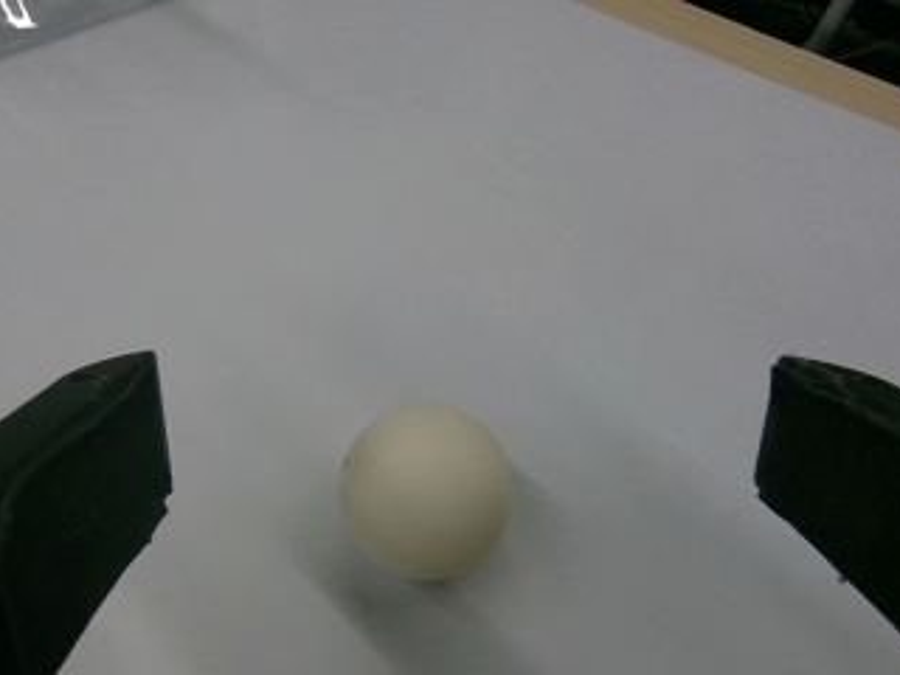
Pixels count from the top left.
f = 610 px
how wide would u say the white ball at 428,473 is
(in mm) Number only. 37
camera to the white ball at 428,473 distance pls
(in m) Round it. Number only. 0.13
